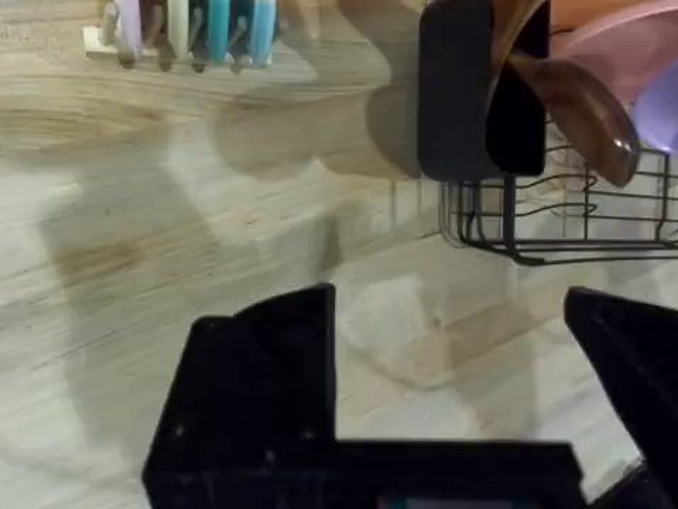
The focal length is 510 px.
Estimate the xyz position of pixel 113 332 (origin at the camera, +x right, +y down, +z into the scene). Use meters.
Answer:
(-0.159, 0.055, 0.362)

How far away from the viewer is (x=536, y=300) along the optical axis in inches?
22.01

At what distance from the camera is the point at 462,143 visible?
370mm

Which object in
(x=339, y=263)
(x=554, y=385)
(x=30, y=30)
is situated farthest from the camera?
(x=554, y=385)

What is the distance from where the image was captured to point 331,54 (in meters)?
0.432

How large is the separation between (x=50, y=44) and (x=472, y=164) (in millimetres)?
296

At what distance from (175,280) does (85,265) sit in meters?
0.061

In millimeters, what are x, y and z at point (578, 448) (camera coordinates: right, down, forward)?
(282, 229, 604)

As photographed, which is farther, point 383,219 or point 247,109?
point 383,219

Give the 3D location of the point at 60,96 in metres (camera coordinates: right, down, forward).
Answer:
(-0.185, -0.104, 0.341)

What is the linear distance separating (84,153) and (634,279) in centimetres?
62.1

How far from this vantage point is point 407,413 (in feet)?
1.595

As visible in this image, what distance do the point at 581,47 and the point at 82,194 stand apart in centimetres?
42.7

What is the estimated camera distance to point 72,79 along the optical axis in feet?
1.127

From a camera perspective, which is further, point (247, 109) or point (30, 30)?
point (247, 109)

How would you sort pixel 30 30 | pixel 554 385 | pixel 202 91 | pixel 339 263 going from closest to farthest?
pixel 30 30 → pixel 202 91 → pixel 339 263 → pixel 554 385

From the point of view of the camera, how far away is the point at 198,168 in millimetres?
385

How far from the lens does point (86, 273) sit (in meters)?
0.352

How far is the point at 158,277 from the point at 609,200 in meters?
0.512

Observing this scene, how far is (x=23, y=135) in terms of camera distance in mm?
332

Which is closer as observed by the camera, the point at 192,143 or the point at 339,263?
the point at 192,143

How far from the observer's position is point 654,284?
65.8 cm

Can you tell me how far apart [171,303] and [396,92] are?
26.6 centimetres
